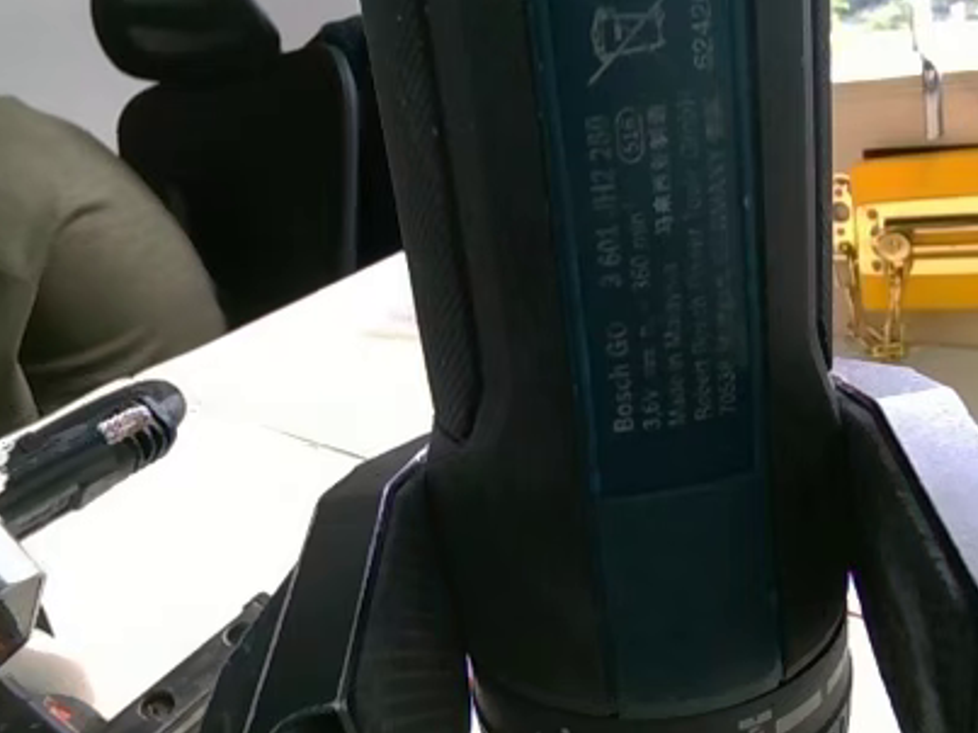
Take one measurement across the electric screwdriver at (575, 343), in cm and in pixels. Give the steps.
True span: about 3.1 cm
Opposite edges: (426, 348), (827, 335)
Span in pixels = sqrt((827 - 426)^2 + (348 - 335)^2) = 401 px
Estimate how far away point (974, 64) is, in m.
0.282
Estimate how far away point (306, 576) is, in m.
0.072
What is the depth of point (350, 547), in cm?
7.4
